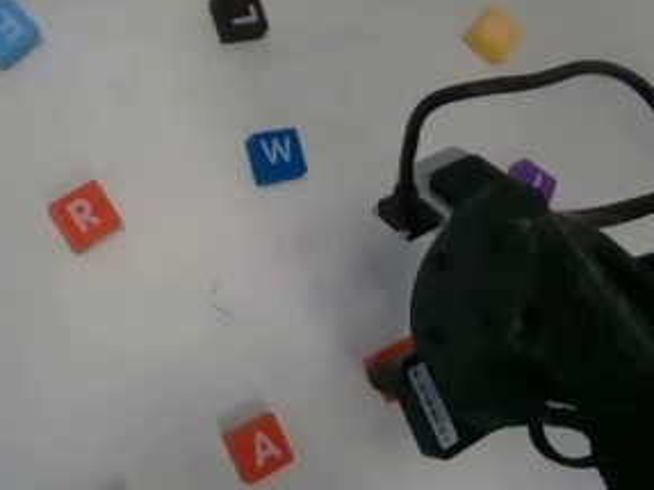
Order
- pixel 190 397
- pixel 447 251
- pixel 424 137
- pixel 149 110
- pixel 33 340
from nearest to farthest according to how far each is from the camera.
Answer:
pixel 447 251 < pixel 33 340 < pixel 190 397 < pixel 149 110 < pixel 424 137

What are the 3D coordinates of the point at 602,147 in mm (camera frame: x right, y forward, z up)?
(203, 606, 74)

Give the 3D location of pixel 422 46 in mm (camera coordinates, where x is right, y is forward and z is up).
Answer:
(65, 545, 140)

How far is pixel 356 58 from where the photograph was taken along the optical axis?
516 mm

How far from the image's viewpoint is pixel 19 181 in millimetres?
389

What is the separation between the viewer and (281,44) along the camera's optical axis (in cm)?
49.1

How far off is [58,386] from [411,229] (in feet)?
0.66

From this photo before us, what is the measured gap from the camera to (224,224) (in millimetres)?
443

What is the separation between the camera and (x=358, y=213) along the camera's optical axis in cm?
48.9

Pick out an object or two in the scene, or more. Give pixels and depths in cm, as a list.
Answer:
- light blue block (1, 28): 38.7 cm

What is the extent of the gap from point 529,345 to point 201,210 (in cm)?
23.4

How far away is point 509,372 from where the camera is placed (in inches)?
10.53

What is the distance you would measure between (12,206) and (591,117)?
438mm

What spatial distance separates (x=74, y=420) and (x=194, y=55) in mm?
235

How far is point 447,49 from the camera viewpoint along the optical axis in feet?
1.82

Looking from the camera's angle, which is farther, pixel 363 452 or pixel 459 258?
pixel 363 452

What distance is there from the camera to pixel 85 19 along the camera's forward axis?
43.0 centimetres
